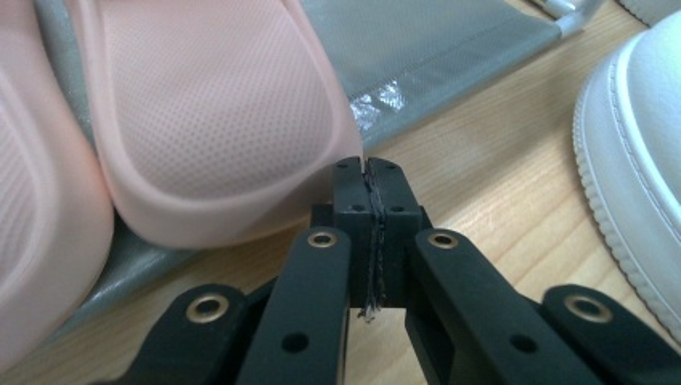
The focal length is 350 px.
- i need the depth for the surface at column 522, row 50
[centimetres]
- roughly 19.5 cm
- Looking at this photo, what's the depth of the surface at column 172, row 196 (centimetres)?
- roughly 10.2 cm
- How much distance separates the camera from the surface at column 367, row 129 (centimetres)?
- roughly 15.7 cm
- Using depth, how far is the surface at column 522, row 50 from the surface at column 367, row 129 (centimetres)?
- roughly 11.1 cm
